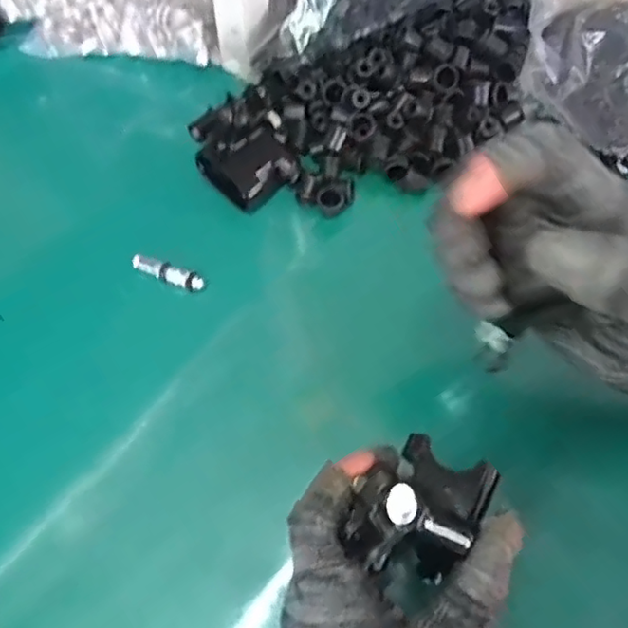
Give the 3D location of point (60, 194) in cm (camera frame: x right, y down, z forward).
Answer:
(-27.9, -13.1, 65.3)

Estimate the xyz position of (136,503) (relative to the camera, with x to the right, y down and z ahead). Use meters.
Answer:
(-0.240, 0.256, 0.804)

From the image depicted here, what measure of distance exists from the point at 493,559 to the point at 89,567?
2.219 feet

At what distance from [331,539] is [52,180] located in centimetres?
54.9

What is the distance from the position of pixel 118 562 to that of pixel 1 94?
0.57 m

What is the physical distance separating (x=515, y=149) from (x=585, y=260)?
0.160ft

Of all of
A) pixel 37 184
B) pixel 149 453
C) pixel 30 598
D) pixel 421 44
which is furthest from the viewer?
pixel 149 453

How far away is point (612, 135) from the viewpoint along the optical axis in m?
0.43

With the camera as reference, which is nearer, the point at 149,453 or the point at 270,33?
the point at 270,33

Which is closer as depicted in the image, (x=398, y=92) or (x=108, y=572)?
(x=398, y=92)

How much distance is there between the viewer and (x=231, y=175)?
1.335ft

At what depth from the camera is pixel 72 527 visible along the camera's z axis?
0.76 m

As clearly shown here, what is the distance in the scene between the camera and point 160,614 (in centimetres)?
78.6

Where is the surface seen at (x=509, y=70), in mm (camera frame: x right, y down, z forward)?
(139, -173, 422)

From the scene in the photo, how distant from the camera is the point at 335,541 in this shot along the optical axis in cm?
24.1

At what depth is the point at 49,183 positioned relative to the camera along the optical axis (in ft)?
2.11

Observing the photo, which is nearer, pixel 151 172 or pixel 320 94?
pixel 320 94

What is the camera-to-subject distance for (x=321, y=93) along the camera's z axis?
434mm

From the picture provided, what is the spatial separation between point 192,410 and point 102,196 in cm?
31.9

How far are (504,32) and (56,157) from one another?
46.2 cm

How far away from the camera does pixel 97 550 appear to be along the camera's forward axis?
0.77 meters

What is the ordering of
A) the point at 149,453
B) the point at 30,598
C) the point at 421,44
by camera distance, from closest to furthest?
the point at 421,44 → the point at 30,598 → the point at 149,453

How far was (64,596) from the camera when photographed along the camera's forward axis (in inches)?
29.11
